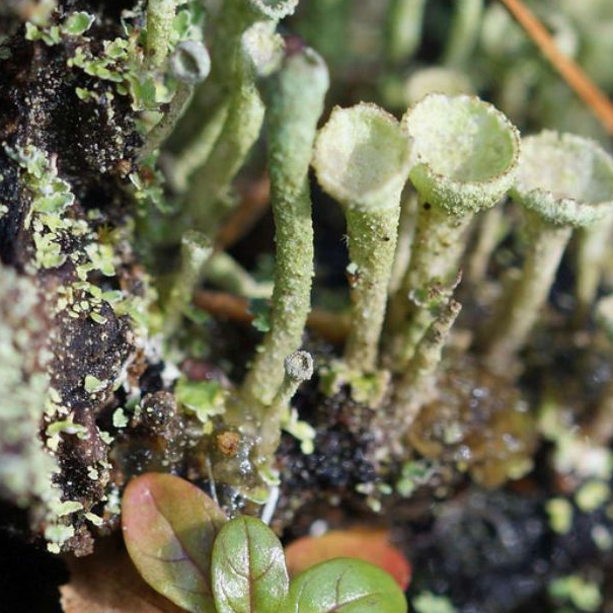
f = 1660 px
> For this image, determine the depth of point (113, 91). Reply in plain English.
The scene depth at point (113, 91) is 0.082m.
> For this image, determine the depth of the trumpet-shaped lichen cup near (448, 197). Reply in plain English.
The scene depth at the trumpet-shaped lichen cup near (448, 197) is 0.081m.
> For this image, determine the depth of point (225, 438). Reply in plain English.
The scene depth at point (225, 438) is 0.086m.
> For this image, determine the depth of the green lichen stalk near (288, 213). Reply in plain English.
The scene depth at the green lichen stalk near (288, 213) is 0.080m.
